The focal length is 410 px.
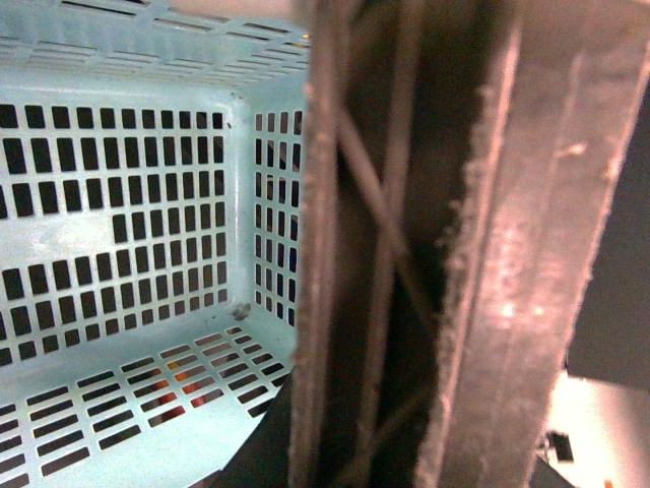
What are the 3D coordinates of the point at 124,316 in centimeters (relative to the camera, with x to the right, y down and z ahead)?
(-15.1, 5.1, 30.3)

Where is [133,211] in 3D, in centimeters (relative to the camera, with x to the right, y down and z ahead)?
(-13.6, -2.6, 28.7)

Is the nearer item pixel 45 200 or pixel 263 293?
pixel 45 200

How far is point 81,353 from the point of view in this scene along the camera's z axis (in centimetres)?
28.9

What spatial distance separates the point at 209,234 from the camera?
1.084ft

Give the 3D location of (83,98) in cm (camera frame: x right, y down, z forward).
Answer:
(-14.8, -9.3, 24.6)

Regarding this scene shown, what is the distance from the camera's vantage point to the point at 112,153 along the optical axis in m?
0.266

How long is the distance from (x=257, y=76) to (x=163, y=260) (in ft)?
0.506

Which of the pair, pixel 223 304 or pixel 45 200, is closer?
pixel 45 200

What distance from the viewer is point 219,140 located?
31.0 centimetres

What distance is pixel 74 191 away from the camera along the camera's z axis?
25.8 cm

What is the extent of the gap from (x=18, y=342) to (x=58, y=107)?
0.153 meters

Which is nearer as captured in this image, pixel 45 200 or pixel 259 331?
pixel 45 200

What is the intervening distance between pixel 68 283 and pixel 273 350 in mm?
156

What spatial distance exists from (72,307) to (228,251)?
0.394 ft

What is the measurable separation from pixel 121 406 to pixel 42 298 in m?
0.089

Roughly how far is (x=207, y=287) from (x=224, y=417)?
0.372 feet

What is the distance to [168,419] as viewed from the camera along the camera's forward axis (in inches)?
10.39

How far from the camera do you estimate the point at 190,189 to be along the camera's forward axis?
30.9 cm

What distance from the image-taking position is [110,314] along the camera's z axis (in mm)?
296

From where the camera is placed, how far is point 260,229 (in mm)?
334
